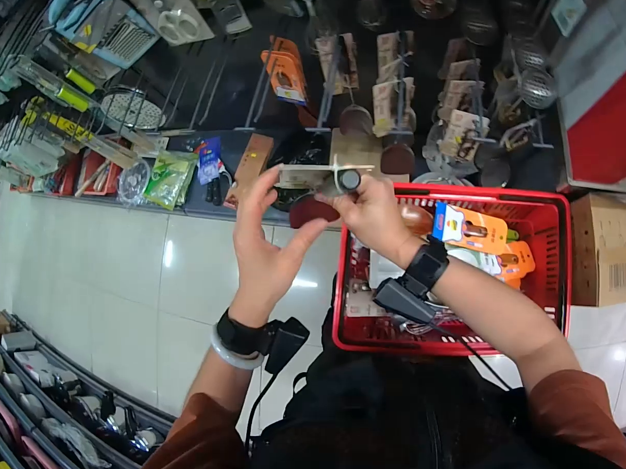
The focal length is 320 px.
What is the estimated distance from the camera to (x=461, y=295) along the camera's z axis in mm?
302

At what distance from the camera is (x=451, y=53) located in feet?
1.711

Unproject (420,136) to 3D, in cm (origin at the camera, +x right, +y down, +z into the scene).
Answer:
(36.4, -33.3, 100.3)

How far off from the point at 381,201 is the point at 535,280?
0.516 meters

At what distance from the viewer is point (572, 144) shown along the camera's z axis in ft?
1.368

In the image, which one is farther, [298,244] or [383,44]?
[383,44]

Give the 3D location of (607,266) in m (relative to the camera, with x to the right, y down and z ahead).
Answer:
(0.519, 0.076, 0.382)

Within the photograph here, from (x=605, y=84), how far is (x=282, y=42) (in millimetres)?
620

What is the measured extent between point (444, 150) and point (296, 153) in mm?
695

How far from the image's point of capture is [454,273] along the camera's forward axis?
0.307 meters

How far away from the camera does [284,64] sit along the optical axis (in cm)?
58.2

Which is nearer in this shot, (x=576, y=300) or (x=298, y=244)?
(x=298, y=244)

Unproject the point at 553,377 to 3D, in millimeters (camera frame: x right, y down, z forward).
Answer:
(221, 146, 214)

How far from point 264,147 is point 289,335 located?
1022 millimetres

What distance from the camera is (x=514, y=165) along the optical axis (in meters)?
0.659

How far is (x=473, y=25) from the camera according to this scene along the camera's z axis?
1.387ft

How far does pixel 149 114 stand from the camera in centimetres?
77.6

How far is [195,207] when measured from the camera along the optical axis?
127.5 centimetres

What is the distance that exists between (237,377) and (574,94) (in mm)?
700

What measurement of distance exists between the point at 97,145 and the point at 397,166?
39.69 inches

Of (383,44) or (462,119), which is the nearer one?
(462,119)
